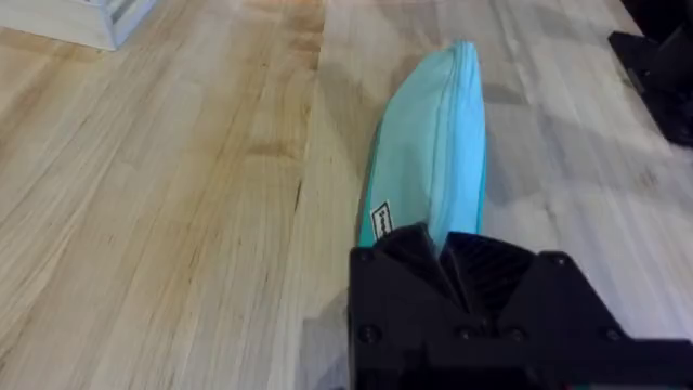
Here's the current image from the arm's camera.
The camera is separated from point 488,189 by 33.9cm.
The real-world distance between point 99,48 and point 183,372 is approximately 29.9cm.
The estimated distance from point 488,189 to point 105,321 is 29.6cm.
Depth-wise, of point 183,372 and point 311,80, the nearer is point 183,372.
